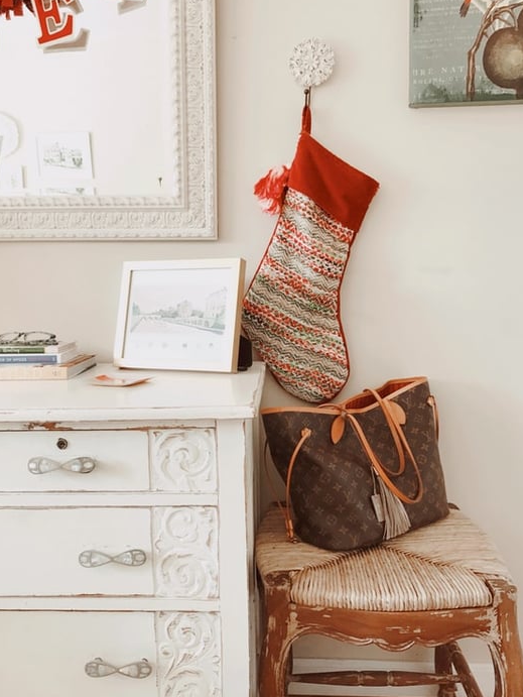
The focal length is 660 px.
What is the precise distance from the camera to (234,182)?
1679 millimetres

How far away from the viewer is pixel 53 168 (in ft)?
5.47

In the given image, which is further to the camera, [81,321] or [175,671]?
[81,321]

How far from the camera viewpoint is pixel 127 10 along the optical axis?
1.61 metres

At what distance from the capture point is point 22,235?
1692 millimetres

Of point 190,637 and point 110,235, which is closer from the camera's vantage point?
point 190,637

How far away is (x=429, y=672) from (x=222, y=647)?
32.2 inches

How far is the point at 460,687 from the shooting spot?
5.85 ft

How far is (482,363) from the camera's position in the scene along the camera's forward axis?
1.71 m

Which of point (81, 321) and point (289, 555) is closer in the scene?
point (289, 555)

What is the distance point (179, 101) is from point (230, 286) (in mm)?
491

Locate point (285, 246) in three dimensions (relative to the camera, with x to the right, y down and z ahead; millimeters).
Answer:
(60, -251, 1636)

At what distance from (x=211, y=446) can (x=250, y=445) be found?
0.51 feet

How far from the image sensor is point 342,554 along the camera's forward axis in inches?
55.0

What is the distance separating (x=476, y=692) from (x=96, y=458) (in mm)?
1000

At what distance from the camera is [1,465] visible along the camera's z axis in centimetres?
122

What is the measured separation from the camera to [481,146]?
1.64 metres

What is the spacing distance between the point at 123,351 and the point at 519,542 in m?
1.14

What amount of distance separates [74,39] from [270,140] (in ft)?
1.79

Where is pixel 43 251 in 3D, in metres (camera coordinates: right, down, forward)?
(-0.57, -0.25, 1.72)

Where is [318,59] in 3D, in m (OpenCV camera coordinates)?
(0.14, -0.70, 1.61)
